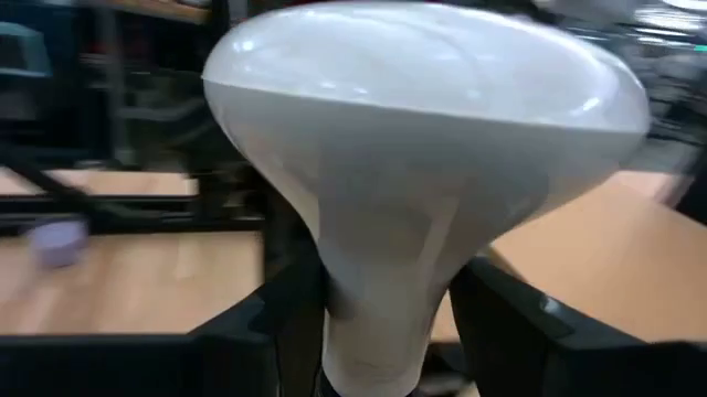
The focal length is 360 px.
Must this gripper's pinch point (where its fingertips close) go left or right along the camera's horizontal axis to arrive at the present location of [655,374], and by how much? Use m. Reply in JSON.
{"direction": "right", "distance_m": 0.024}

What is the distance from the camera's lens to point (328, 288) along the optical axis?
0.094m

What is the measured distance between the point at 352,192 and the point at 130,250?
467mm

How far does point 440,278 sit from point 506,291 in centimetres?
1.5

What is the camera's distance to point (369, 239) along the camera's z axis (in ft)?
0.256

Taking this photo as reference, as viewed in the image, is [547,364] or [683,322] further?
[683,322]

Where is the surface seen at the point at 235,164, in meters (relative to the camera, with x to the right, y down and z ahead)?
(-0.069, -0.020, 0.203)

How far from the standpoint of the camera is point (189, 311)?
1.248ft

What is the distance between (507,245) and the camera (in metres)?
0.602

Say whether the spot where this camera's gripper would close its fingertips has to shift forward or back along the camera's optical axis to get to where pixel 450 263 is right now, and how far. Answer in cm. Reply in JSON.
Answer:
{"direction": "back", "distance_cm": 2.8}

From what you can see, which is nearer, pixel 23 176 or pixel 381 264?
pixel 381 264

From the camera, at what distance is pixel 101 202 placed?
0.453 m

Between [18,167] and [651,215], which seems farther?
[651,215]

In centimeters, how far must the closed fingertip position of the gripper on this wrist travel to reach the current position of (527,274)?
50.8

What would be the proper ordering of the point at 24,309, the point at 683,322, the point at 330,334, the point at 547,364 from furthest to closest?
the point at 683,322 → the point at 24,309 → the point at 330,334 → the point at 547,364

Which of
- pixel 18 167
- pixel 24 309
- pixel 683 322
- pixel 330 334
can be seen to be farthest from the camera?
pixel 683 322

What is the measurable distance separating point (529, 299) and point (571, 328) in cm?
1.2

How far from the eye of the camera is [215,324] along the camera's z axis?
0.060 metres

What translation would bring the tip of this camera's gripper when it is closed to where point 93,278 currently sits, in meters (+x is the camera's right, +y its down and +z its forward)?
(-0.304, 0.070, 0.282)

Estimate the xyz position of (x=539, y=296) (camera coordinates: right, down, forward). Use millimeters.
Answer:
(38, 20, 74)

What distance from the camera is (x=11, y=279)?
1.212 ft

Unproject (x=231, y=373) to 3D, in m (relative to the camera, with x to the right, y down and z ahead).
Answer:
(-0.014, 0.020, 0.041)

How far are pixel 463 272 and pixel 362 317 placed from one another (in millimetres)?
29

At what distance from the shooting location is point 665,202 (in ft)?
3.298

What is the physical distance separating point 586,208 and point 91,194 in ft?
3.125

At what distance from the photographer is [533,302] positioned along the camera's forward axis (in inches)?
2.76

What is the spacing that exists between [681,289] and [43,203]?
0.959 metres
